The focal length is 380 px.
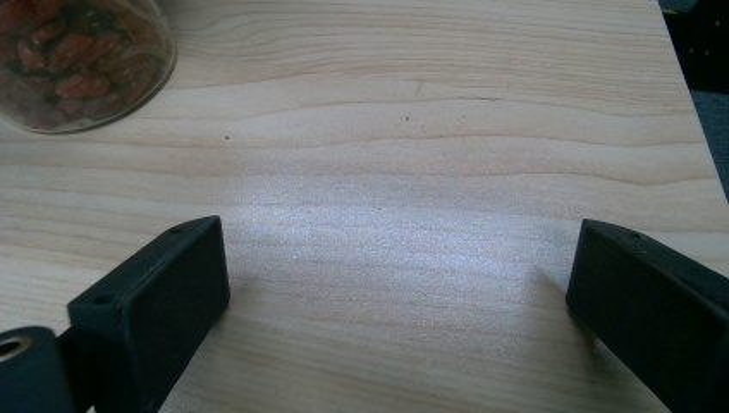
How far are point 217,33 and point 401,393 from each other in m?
0.21

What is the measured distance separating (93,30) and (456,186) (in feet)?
0.54

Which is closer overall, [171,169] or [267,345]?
[267,345]

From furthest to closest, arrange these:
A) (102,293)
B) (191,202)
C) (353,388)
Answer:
(191,202) > (353,388) > (102,293)

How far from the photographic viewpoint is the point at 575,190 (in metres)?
0.16

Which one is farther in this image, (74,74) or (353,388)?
(74,74)

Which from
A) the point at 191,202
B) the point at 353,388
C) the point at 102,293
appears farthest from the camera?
the point at 191,202

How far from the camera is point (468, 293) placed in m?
0.14

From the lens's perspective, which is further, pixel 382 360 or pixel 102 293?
pixel 382 360

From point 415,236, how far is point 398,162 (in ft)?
0.12

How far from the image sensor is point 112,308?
6.0 cm

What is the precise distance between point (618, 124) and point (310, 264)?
0.508 ft

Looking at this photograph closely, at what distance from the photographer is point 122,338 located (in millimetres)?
62

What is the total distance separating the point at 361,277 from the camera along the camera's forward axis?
139mm

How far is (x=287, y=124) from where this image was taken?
175 millimetres

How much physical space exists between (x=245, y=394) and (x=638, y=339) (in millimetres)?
111

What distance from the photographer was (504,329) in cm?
13.0

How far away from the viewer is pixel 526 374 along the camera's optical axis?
12.3cm

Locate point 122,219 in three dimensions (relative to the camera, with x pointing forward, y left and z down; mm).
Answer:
(153, 100, 5)

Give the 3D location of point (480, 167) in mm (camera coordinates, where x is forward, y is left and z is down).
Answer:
(163, -51, -17)

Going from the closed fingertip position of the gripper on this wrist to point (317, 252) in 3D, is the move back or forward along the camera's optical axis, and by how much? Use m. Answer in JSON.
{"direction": "forward", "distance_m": 0.032}

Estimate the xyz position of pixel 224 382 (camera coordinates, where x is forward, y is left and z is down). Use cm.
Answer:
(12.4, 4.6, 5.9)

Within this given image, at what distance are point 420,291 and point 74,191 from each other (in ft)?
0.50

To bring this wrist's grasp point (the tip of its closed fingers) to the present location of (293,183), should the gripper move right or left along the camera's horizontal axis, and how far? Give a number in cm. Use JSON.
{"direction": "left", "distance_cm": 3.9}

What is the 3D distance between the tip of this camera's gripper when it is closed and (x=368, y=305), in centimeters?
3.7

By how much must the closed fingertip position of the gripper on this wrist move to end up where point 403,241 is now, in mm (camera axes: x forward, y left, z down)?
(33, -6, 7)

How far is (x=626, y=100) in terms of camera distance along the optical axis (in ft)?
0.59
